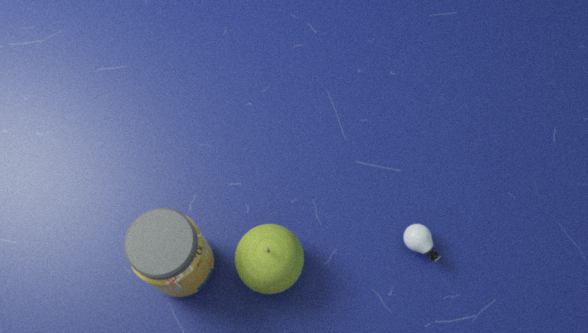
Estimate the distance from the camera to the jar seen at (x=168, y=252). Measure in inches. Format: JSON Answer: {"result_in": 15.9}
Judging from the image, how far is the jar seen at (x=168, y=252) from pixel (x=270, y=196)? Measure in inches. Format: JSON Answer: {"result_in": 5.7}
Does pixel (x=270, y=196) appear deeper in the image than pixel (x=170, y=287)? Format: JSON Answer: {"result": true}
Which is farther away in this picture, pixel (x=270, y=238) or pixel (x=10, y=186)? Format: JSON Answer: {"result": "pixel (x=10, y=186)"}
